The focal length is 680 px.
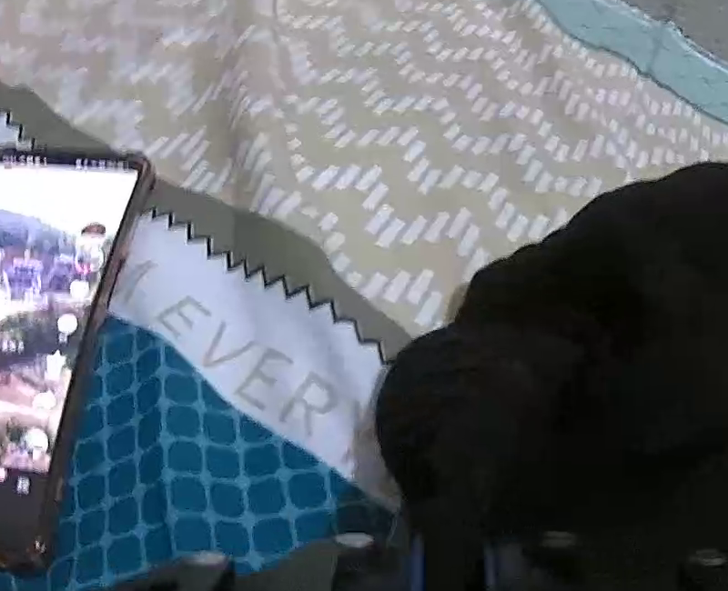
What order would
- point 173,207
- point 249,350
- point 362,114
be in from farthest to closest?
point 362,114 → point 173,207 → point 249,350

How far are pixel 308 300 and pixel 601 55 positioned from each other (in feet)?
0.84

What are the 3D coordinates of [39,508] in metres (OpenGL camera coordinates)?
(-0.088, -0.054, -0.158)

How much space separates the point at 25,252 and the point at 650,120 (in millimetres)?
298

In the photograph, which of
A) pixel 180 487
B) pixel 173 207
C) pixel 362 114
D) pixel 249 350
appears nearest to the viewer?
pixel 180 487

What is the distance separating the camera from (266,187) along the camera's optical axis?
0.23 metres

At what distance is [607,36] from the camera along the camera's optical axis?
1.219 feet

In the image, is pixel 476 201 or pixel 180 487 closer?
pixel 180 487

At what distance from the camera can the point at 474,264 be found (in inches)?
9.13

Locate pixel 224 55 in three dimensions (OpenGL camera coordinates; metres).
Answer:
(-0.064, 0.107, -0.283)

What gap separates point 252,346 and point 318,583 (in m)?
0.12

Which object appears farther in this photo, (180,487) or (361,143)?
(361,143)

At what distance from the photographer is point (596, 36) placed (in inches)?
14.49

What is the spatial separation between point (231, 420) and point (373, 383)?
0.04 m

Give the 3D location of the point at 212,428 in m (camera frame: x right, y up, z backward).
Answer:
(-0.043, -0.036, -0.182)

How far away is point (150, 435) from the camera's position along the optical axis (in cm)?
17.8

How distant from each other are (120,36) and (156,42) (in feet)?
0.07

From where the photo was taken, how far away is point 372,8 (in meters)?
0.34

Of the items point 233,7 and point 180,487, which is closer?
point 180,487

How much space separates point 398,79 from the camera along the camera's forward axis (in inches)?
11.74

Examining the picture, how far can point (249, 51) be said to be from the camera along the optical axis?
28.1 centimetres

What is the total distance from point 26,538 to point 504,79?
281mm

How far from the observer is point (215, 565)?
0.09 meters
